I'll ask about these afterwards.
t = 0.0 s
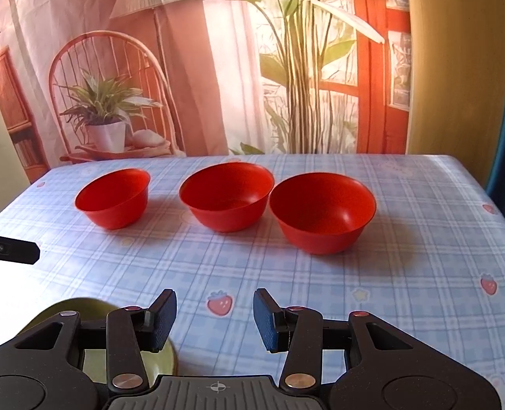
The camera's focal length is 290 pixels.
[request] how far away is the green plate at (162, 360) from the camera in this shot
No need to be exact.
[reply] 20 centimetres
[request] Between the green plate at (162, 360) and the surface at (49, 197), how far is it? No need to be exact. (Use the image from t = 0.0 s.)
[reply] 47 centimetres
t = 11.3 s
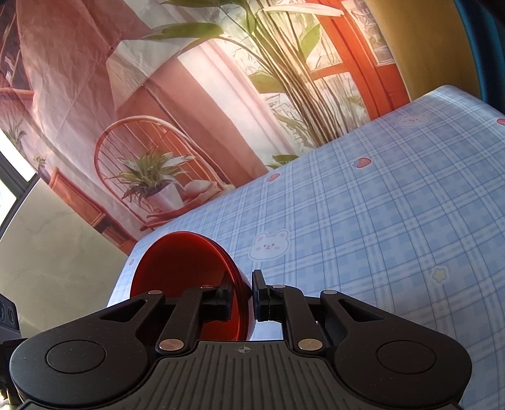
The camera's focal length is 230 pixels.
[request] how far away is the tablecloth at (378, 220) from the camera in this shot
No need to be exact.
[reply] 24 centimetres
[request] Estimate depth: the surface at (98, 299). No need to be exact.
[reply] 103 centimetres
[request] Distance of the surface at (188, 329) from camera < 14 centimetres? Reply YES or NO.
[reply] YES
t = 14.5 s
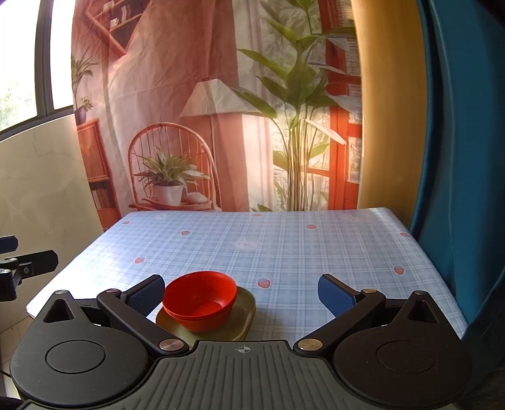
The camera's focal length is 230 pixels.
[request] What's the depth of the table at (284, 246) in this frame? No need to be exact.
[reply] 57 centimetres
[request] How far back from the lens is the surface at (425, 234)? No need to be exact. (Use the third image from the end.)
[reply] 33 centimetres
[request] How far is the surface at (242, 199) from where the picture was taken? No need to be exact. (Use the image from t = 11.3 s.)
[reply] 47 centimetres
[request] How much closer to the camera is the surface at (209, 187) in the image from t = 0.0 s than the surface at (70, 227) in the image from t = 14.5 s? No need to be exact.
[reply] 70 centimetres
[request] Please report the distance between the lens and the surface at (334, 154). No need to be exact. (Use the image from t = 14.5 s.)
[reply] 71 centimetres
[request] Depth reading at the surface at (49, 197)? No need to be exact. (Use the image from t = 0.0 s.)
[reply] 50 centimetres
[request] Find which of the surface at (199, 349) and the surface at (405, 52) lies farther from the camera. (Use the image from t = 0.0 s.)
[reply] the surface at (405, 52)
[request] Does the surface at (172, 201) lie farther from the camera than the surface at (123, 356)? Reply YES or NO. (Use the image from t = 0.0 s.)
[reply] YES
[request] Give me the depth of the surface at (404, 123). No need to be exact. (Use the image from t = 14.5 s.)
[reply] 63 centimetres
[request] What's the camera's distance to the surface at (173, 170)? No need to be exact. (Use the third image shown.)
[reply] 89 centimetres
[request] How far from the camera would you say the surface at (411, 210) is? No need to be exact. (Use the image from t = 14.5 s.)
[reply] 76 centimetres
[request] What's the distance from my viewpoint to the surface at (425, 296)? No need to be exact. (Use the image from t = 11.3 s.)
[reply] 16 centimetres
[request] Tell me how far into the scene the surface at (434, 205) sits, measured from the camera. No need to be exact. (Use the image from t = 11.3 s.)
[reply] 20 centimetres
